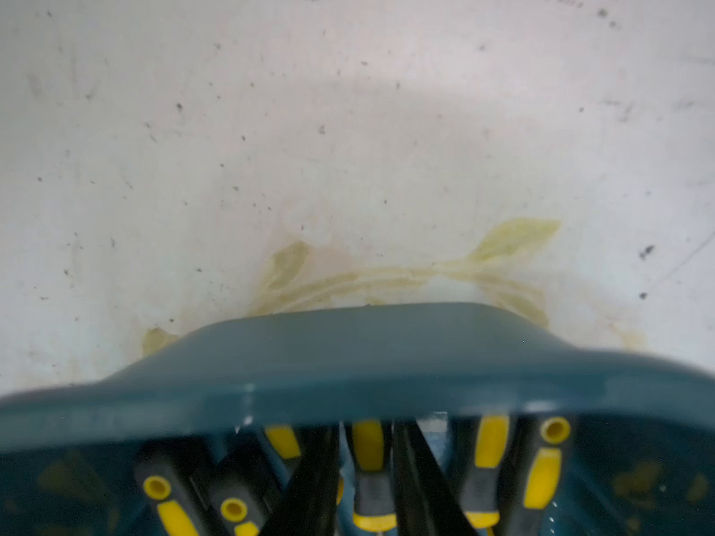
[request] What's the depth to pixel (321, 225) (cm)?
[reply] about 9.9 cm
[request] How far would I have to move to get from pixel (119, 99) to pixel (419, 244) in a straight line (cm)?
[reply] about 10.5 cm
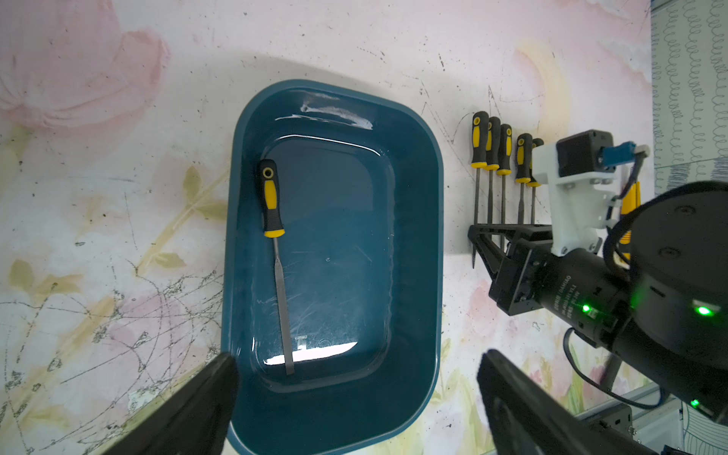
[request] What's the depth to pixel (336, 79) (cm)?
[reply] about 25.8 cm
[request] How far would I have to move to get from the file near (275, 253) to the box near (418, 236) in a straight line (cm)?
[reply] about 13.0 cm
